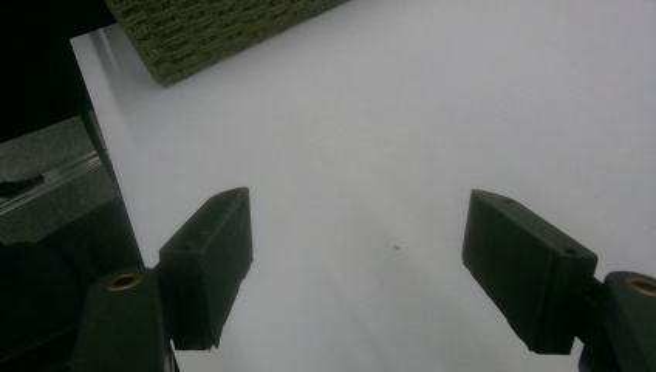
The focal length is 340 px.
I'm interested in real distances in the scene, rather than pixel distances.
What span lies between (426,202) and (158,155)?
0.714 feet

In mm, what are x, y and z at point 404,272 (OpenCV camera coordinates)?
(45, 51, 198)

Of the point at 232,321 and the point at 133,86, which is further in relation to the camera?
the point at 133,86

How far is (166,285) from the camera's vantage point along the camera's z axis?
0.069 meters

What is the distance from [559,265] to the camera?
0.068 m

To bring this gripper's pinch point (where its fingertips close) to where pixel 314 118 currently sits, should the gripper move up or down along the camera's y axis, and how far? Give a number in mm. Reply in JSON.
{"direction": "up", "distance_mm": 63}

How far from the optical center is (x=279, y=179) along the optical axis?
25.0cm

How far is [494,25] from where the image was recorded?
1.083ft

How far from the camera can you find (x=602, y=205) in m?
0.206

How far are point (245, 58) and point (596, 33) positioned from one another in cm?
33.2

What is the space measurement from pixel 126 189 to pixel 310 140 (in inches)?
5.91

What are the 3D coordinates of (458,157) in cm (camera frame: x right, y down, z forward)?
(9.4, -2.0, 24.1)

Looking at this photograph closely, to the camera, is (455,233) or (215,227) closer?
(215,227)

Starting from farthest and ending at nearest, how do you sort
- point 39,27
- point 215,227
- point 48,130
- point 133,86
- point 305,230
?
point 48,130 → point 39,27 → point 133,86 → point 305,230 → point 215,227

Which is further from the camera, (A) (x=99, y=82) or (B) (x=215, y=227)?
(A) (x=99, y=82)

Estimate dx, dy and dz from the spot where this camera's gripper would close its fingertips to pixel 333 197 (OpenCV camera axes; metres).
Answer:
(-0.005, 0.002, 0.122)

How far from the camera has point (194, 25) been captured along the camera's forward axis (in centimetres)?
31.2

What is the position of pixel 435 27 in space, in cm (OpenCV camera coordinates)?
(11.0, -16.1, 34.0)

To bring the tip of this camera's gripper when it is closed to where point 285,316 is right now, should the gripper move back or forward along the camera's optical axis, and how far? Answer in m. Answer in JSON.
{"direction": "forward", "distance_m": 0.079}

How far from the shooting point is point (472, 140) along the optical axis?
0.248 meters

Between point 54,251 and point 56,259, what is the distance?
1.4 cm

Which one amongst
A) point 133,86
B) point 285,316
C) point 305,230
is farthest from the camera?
point 133,86

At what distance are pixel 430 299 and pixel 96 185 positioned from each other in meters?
1.221

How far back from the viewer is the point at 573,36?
30.4 centimetres

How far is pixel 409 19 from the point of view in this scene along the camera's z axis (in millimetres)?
354

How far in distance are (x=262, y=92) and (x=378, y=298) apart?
213 mm

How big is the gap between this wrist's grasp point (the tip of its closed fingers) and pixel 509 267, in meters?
0.049
